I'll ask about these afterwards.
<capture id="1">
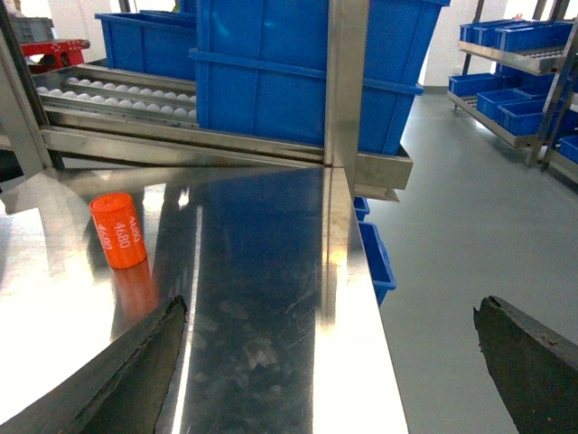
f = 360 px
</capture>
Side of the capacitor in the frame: left.
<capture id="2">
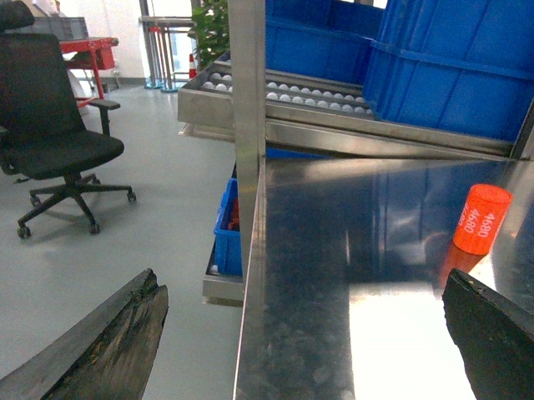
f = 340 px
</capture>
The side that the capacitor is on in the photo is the right.
